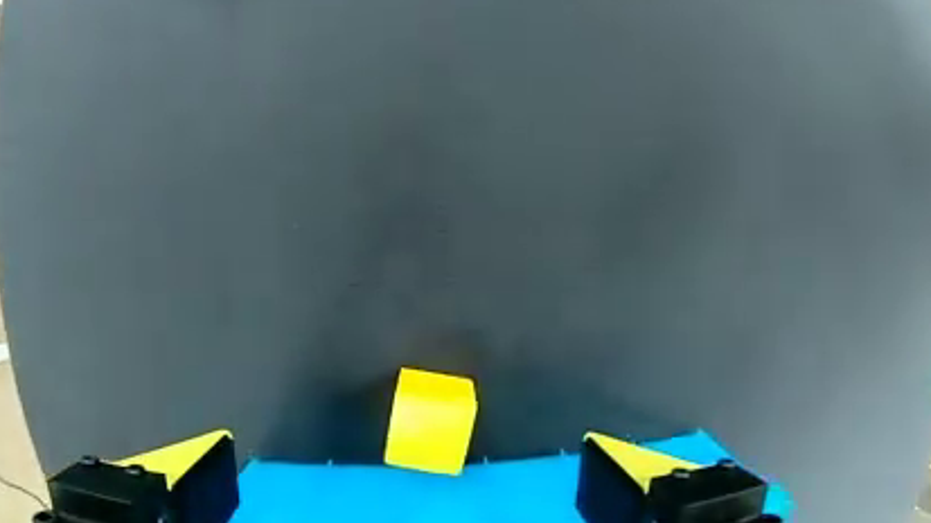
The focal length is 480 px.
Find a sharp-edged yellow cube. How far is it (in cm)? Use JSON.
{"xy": [436, 404], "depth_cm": 16.8}
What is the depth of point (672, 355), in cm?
18.4
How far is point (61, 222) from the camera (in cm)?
20.0
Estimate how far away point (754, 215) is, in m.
0.174
